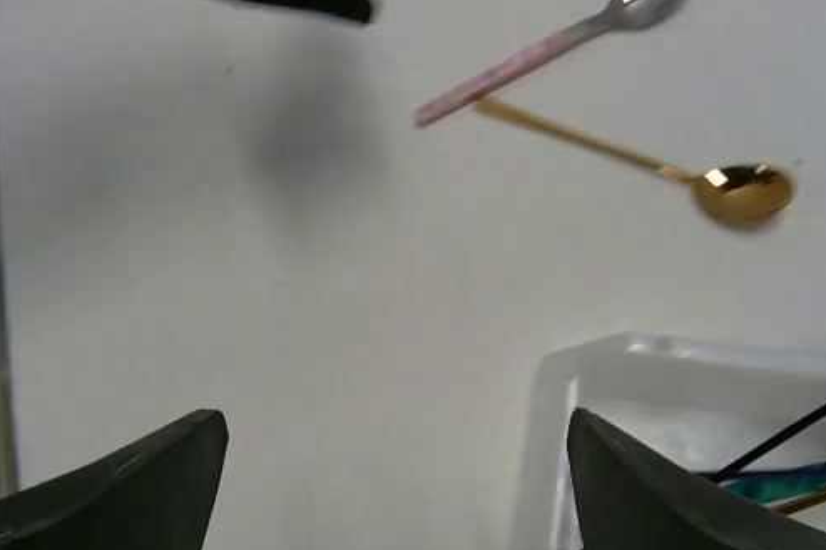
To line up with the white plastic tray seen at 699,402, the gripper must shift right.
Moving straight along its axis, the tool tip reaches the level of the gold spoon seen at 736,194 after 226 millimetres.
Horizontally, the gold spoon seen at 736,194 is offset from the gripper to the right.
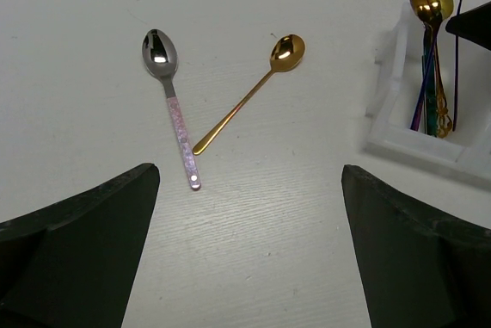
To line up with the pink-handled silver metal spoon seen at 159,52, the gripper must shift left.
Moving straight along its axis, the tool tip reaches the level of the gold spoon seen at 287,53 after 279 millimetres.
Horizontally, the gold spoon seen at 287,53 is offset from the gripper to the right.
